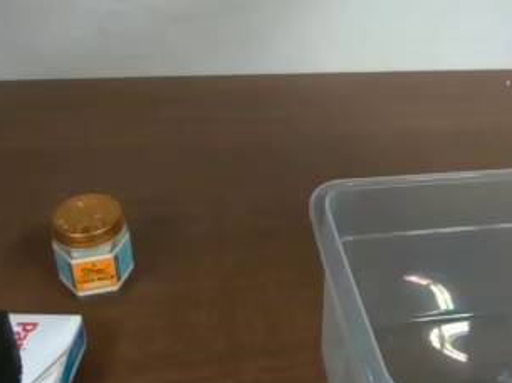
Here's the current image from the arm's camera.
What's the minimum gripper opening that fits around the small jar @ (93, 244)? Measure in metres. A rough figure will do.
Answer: 0.04 m
